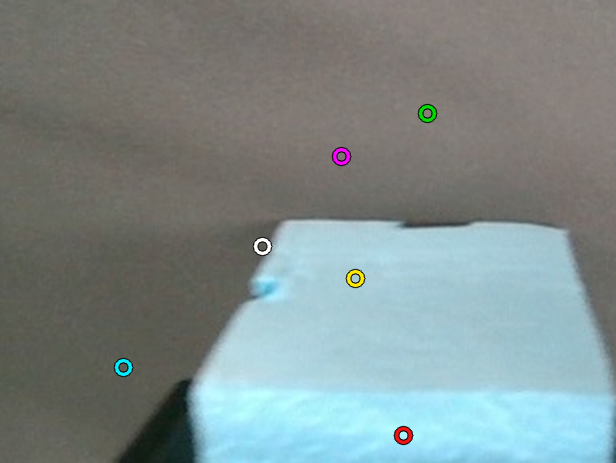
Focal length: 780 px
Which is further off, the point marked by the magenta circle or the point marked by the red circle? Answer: point marked by the magenta circle
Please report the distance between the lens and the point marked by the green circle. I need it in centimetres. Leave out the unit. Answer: 16
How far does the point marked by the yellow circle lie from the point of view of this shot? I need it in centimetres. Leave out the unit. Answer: 14
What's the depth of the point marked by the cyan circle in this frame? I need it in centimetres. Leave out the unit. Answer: 19
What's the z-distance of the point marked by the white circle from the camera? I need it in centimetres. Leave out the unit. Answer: 17
